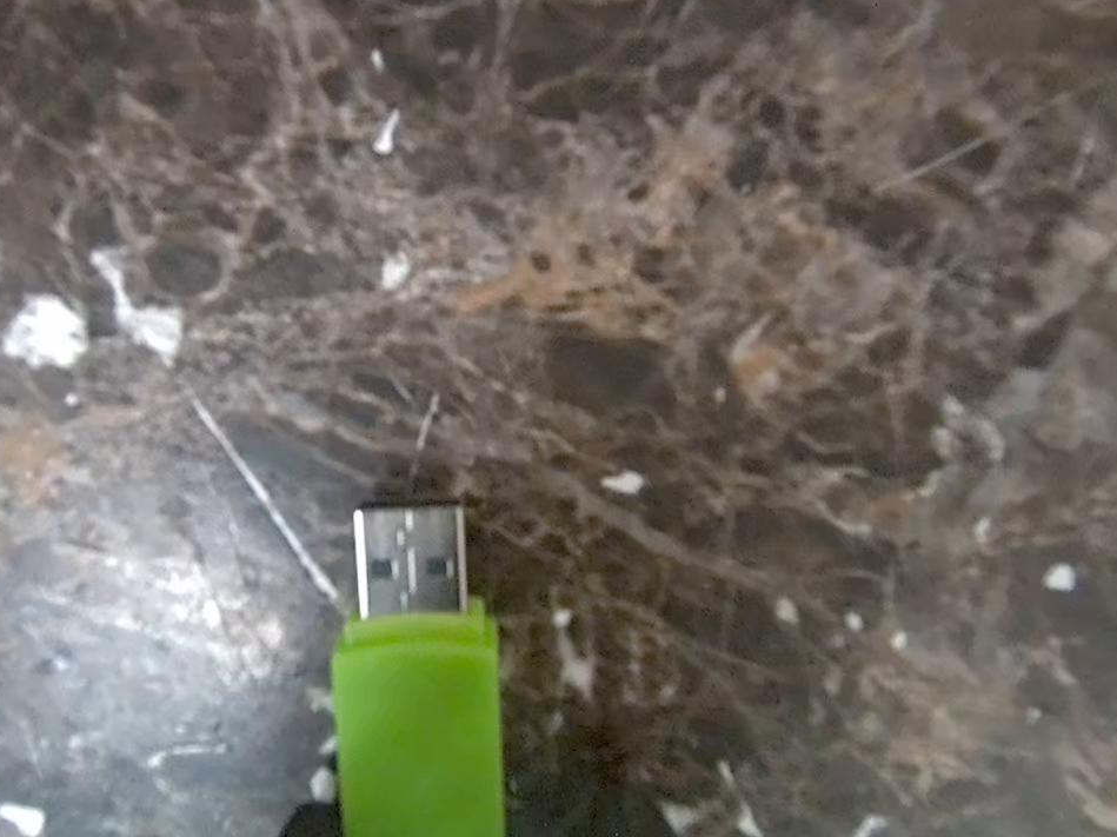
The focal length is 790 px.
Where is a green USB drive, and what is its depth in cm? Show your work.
Pixel: (417, 656)
Edges: (338, 753), (500, 747)
Apparent span = √((500 − 338)² + (753 − 747)²) = 162 px
Physical span ≈ 1.8 cm
Depth = focal length × physical span ÷ apparent span = 790 × 1.8 ÷ 162 = 8.8 cm
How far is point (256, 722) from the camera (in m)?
0.097
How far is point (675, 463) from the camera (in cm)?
9.1
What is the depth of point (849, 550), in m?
0.091
